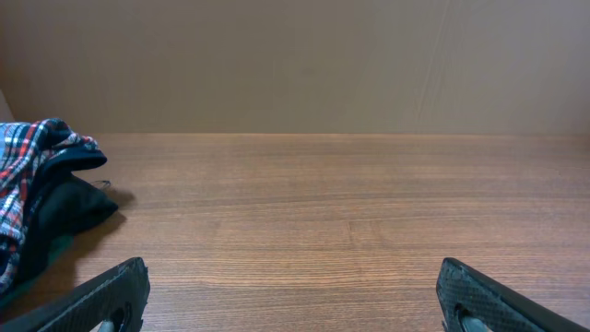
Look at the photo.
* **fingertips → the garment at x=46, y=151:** 0.37 m.
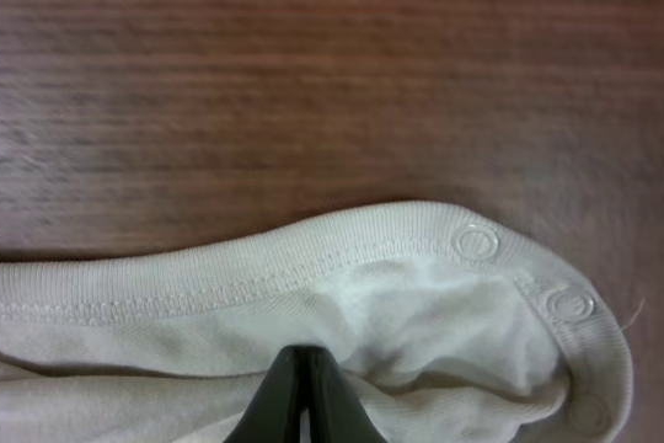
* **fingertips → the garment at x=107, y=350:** 0.05 m.
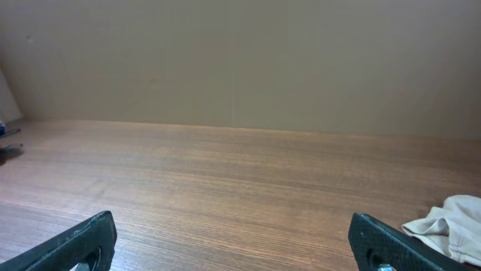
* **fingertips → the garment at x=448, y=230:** 0.32 m.
